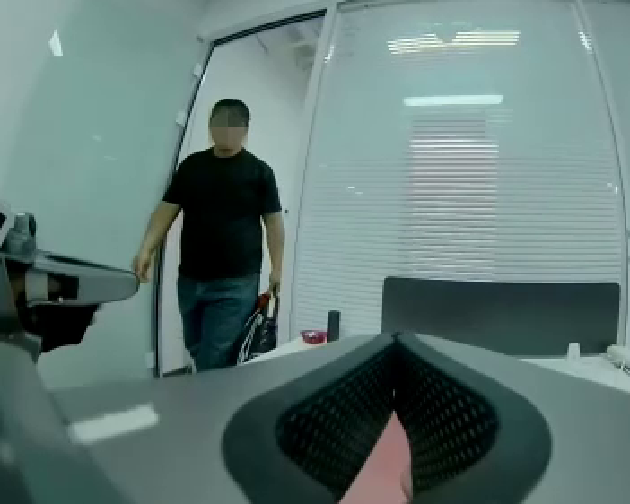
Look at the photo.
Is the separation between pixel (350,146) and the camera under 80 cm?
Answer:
no
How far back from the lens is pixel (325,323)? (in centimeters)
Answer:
I'd estimate 104.7 cm.
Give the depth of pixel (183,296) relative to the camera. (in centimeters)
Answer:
The depth is 137.5 cm.
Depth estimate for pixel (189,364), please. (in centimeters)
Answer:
It's about 218.7 cm away.
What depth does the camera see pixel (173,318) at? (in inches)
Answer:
Looks like 82.8 in.
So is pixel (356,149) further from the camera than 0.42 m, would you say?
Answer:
yes
